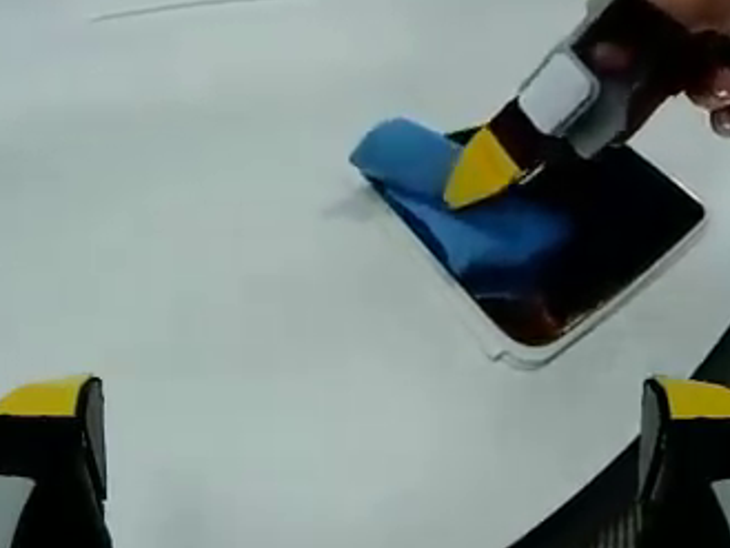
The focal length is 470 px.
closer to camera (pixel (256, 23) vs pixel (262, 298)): pixel (262, 298)
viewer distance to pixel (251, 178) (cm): 29
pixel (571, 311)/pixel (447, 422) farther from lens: pixel (571, 311)
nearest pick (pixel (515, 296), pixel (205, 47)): pixel (515, 296)
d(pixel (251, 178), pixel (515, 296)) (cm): 18
